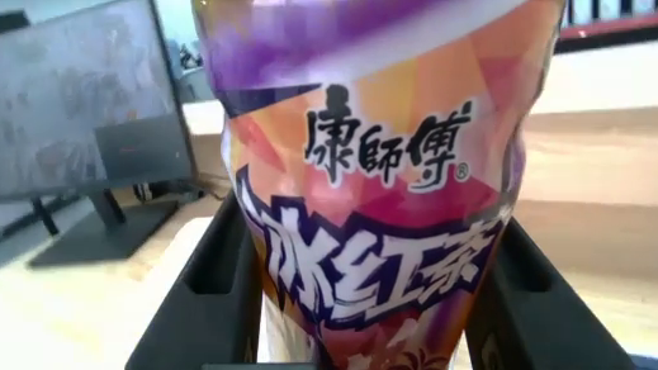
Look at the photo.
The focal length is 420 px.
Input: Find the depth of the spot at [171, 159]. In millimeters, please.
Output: 660
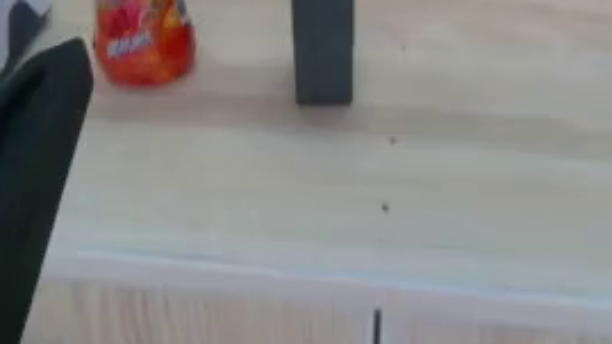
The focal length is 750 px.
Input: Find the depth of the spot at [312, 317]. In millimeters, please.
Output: 370
